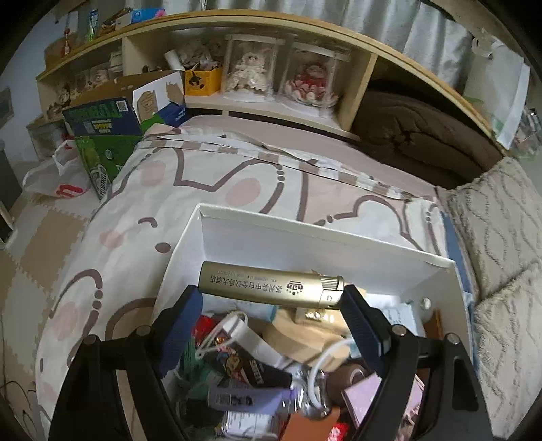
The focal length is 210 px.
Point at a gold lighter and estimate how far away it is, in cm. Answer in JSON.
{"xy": [283, 288], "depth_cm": 10.7}
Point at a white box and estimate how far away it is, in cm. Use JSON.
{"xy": [217, 233], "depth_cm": 18.7}
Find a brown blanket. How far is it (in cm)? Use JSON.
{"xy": [405, 133], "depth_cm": 39.0}
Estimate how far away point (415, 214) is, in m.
0.366
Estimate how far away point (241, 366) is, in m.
0.151
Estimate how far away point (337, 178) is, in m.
0.357
